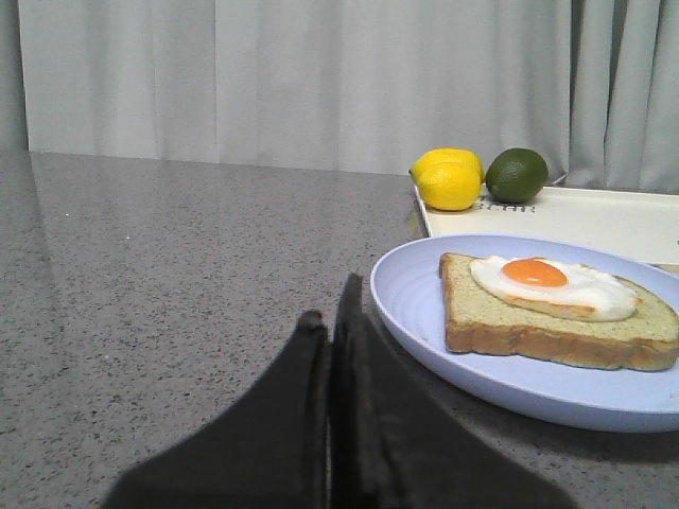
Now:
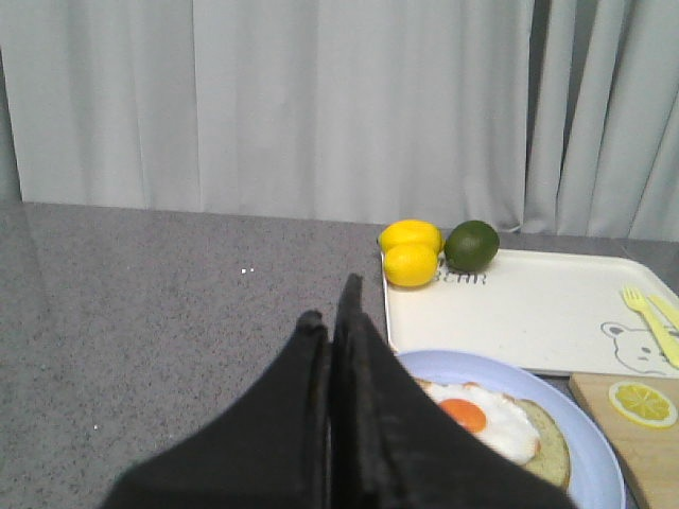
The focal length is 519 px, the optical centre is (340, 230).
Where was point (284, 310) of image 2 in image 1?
[309, 225]
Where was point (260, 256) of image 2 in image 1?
[280, 191]
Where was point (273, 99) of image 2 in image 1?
[295, 33]
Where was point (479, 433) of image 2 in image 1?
[558, 288]
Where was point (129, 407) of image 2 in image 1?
[127, 284]
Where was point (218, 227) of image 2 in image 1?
[234, 173]
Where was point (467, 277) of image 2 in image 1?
[513, 207]
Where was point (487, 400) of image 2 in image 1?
[564, 268]
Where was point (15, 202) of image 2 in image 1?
[21, 154]
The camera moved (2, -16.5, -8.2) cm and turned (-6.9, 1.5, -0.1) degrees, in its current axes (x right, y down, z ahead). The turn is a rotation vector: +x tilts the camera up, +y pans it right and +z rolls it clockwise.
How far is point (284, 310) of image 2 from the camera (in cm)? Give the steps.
In image 1: (309, 225)
Lens distortion: small
With the camera's turn undone = (309, 225) rotated by (6.9, -1.5, 0.1) degrees = (295, 162)
Disparity in y = 162 - 310 = -148 px
Pixels from centre = 162 - 230 = -68 px
Depth = (focal length * move down - pixels from centre * move ahead) / disparity = (519 * (-16.5) - (-68) * (-8.2)) / (-148) = (-8563.5 - 557.6) / (-148) = -9121.1 / (-148) = 61.6 cm
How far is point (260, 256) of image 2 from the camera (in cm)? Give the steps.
In image 1: (280, 191)
Lens distortion: small
With the camera's turn undone = (280, 191) rotated by (6.9, -1.5, 0.1) degrees = (265, 127)
Disparity in y = 127 - 256 = -129 px
Pixels from centre = 127 - 230 = -103 px
Depth = (focal length * move down - pixels from centre * move ahead) / disparity = (519 * (-16.5) - (-103) * (-8.2)) / (-129) = (-8563.5 - 844.6) / (-129) = -9408.1 / (-129) = 72.9 cm
